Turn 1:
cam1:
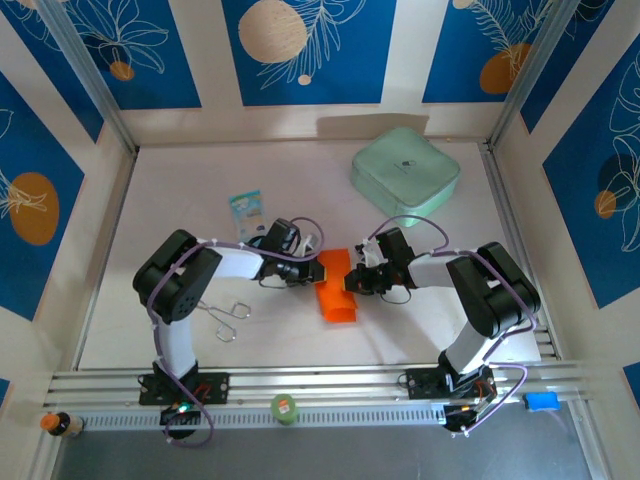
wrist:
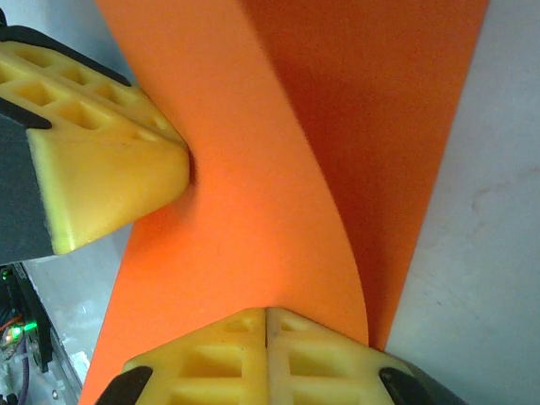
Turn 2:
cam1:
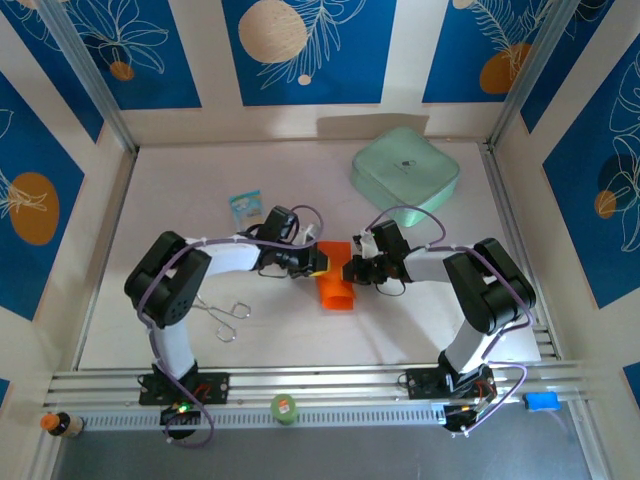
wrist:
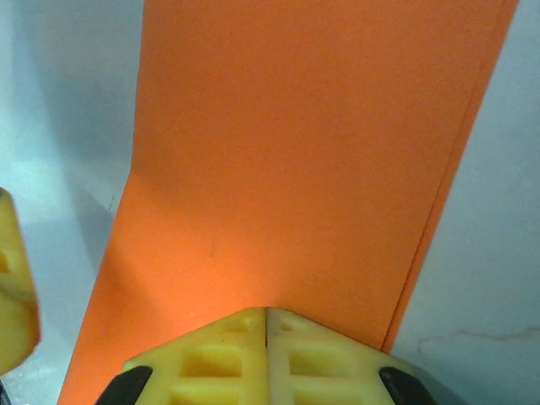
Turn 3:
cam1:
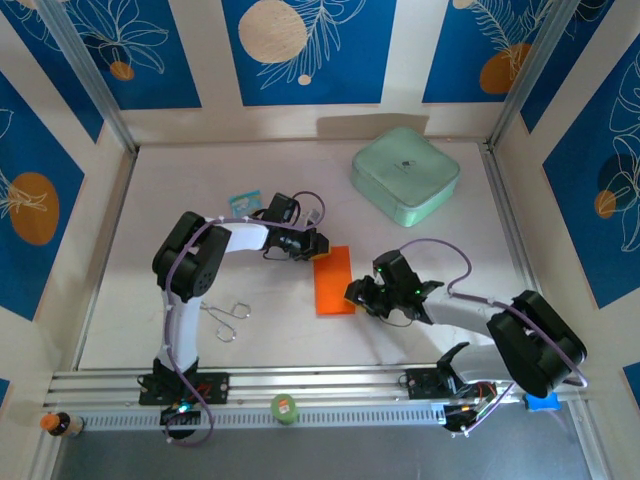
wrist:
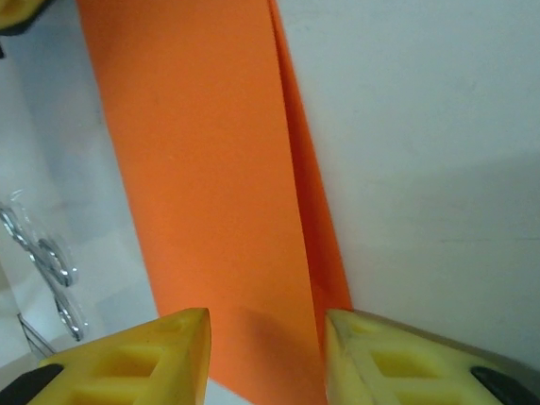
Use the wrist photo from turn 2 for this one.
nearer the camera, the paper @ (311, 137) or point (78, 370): paper @ (311, 137)
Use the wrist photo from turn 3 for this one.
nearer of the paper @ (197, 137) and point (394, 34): point (394, 34)
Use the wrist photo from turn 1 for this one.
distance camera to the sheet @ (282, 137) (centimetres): 8.0
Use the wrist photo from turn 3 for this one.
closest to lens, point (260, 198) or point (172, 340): point (172, 340)
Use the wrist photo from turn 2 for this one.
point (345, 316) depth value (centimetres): 8.3
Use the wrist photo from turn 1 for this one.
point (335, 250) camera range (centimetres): 7.6
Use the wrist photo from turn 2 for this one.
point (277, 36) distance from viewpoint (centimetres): 8.5
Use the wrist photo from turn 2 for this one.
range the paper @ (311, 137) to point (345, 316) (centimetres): 4.0
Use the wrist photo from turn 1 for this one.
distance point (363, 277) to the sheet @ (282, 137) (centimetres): 3.3
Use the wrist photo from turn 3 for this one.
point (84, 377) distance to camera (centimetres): 6.1
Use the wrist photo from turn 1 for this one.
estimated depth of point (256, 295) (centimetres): 9.8
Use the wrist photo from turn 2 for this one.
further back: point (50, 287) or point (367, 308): point (50, 287)
